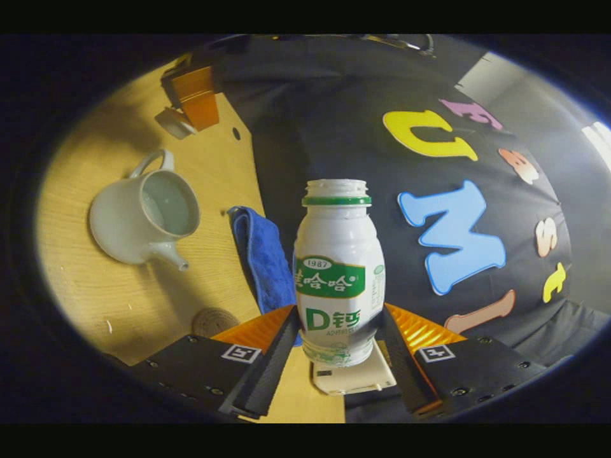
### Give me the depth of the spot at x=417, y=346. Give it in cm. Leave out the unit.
6.7

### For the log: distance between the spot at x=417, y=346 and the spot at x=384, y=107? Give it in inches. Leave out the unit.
27.8

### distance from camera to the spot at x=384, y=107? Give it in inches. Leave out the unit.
18.5

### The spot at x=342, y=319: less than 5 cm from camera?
No

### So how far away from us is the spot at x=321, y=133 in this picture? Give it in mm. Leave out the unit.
519

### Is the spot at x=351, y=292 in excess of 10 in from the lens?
No

